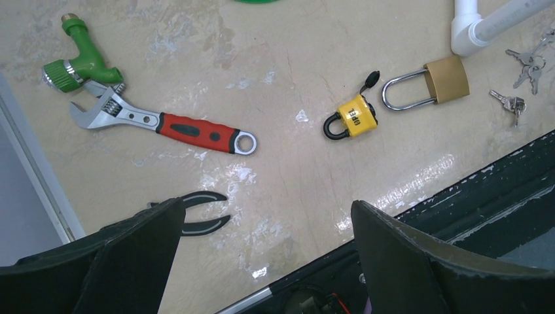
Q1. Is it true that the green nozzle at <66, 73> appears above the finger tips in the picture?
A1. yes

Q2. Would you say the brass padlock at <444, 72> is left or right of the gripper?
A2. right

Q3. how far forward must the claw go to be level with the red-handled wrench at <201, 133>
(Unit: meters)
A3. 0.19

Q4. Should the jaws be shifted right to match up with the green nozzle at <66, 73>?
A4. no

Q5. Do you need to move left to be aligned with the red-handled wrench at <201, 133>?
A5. yes

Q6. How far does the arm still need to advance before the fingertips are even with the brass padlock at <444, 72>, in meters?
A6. 0.25

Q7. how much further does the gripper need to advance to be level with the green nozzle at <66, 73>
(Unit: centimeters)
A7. 24

